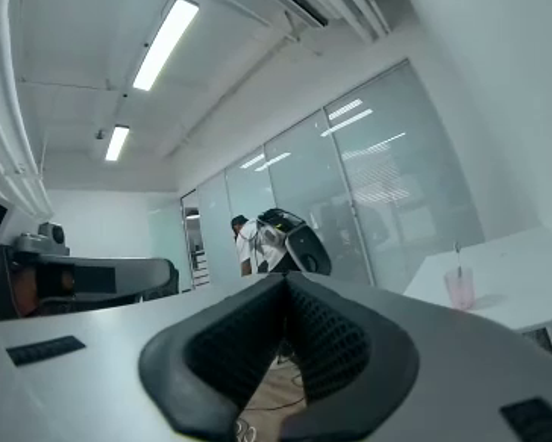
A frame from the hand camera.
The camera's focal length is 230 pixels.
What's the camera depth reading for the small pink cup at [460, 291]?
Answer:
1.7 feet.
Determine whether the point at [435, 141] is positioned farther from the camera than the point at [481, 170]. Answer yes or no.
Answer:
Yes.
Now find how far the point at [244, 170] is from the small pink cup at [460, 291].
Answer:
10.8 feet.
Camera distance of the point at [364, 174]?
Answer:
7.2 feet.
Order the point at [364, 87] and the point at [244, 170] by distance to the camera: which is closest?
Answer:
The point at [364, 87].
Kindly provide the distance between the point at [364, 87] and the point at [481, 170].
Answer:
4.6 feet.
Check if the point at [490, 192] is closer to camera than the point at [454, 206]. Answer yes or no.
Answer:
Yes.
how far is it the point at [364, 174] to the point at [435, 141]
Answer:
2.5 feet.
